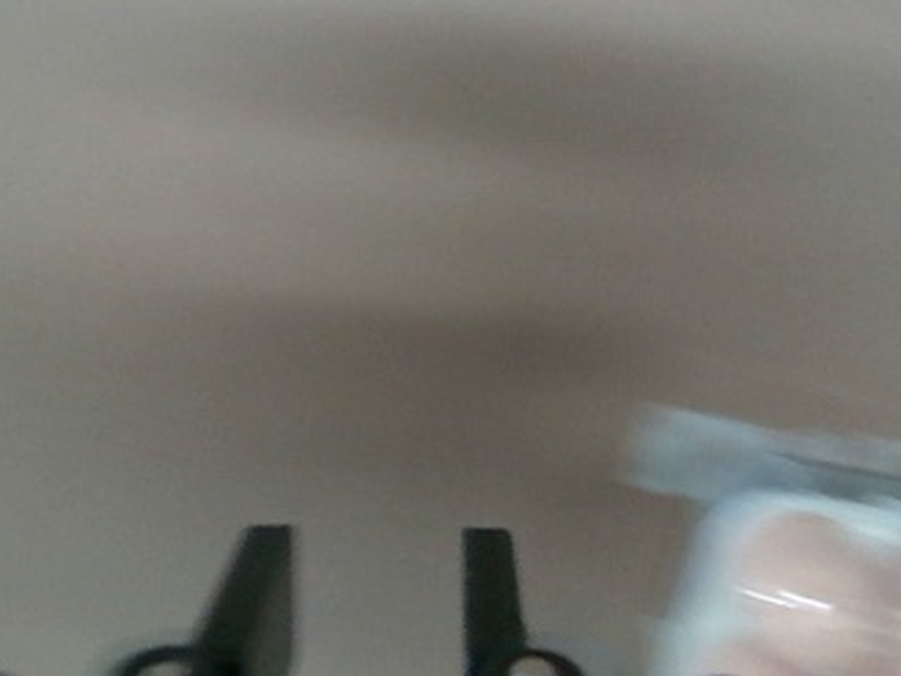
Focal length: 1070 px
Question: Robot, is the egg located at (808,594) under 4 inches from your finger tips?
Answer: no

